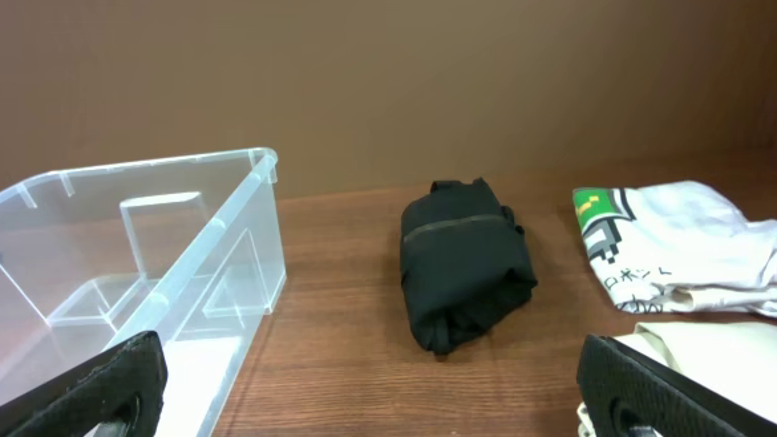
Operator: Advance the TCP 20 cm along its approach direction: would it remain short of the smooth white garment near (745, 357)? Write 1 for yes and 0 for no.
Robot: 0
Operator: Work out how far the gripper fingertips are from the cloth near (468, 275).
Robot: 23.6 cm
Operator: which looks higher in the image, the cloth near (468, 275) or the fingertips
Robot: the cloth near (468, 275)
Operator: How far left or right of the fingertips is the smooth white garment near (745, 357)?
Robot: 19.1 cm right
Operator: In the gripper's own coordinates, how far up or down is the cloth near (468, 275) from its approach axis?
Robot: 11.6 cm down
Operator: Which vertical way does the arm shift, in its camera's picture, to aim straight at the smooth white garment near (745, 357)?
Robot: down
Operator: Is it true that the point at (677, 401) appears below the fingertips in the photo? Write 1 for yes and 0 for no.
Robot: 1
